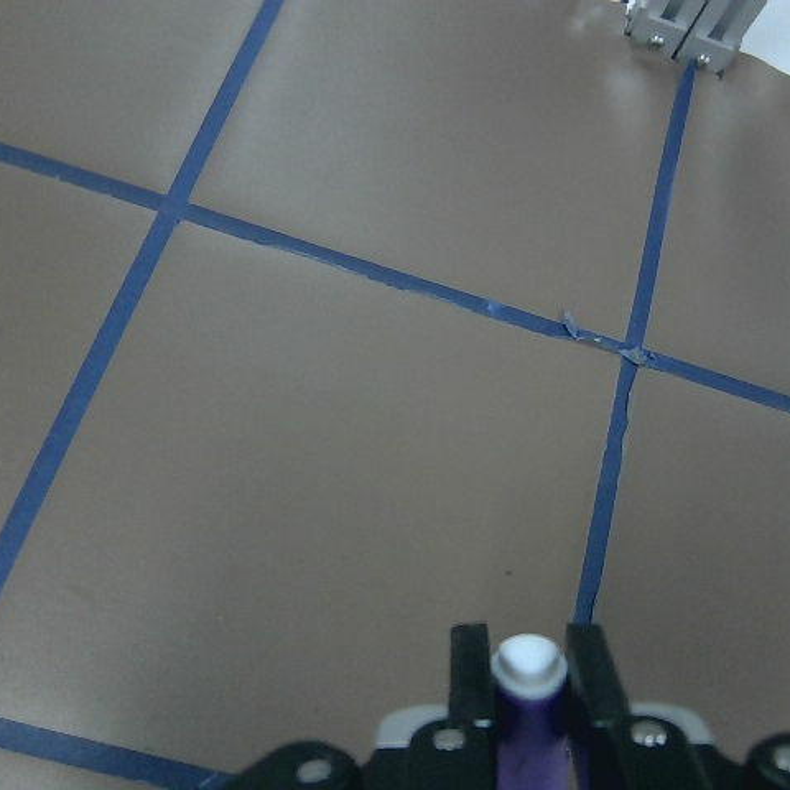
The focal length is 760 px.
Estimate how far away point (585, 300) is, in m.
0.412
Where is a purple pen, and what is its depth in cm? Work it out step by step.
Location: (530, 667)
Endpoints: (498, 712), (564, 711)
Span in pixels = √((564 − 498)² + (712 − 711)²) = 66 px
Physical span ≈ 1.1 cm
Depth = focal length × physical span / span in pixels = 760 × 1.1 / 66 = 12.7 cm
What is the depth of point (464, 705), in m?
0.122
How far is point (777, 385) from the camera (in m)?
0.418
